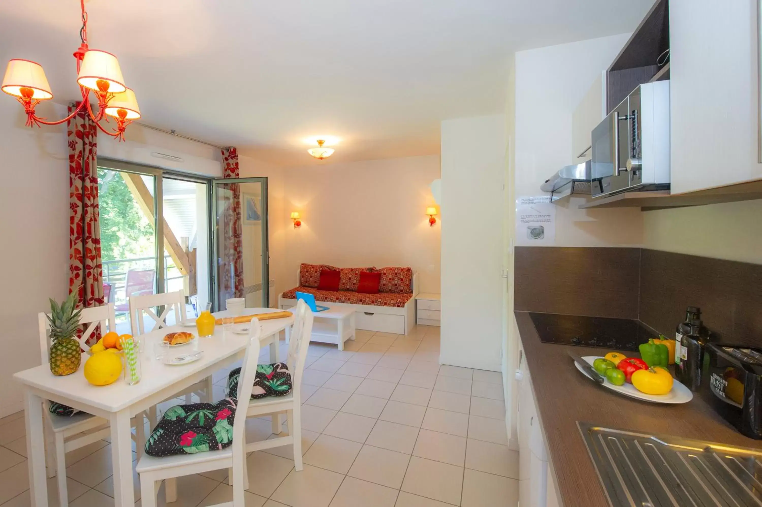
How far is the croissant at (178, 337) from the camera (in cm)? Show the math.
Edge pixels: (162, 340), (194, 336)
True size ≈ 17.4 cm
Size in the image = √((194 - 162)² + (340 - 336)²) = 32 px
Focal length ≈ 330 px
Depth = focal length · true size / size in the image = 330 · 17.4 / 32 = 179.4 cm
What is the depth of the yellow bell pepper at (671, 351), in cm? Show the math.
Edge pixels: (659, 334), (675, 361)
True size ≈ 12.1 cm
Size in the image = √((675 - 659)² + (361 - 334)²) = 31 px
Depth = focal length · true size / size in the image = 330 · 12.1 / 31 = 128.8 cm
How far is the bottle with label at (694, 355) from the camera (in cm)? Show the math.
Edge pixels: (693, 319), (692, 391)
True size ≈ 23.5 cm
Size in the image = √((693 - 692)² + (391 - 319)²) = 72 px
Depth = focal length · true size / size in the image = 330 · 23.5 / 72 = 107.7 cm
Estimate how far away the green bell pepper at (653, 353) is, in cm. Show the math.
Edge pixels: (639, 352), (668, 352)
True size ≈ 11.0 cm
Size in the image = 668 - 639 = 29 px
Depth = focal length · true size / size in the image = 330 · 11.0 / 29 = 125.2 cm
